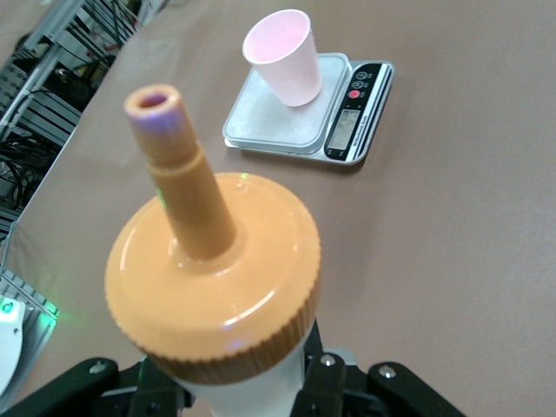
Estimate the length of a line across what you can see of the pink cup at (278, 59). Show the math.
True size ≈ 7.0 cm
Edge pixels: (253, 65), (316, 52)
Apparent size = √((316 − 253)² + (65 − 52)²) = 64 px
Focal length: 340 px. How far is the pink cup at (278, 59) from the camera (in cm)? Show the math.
Depth = focal length × true size / apparent size = 340 × 7.0 / 64 = 37.2 cm
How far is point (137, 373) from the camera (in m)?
0.115
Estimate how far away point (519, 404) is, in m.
0.251
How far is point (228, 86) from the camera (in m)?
0.549
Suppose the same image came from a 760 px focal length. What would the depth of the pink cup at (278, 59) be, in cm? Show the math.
Depth = focal length × true size / apparent size = 760 × 7.0 / 64 = 83.1 cm
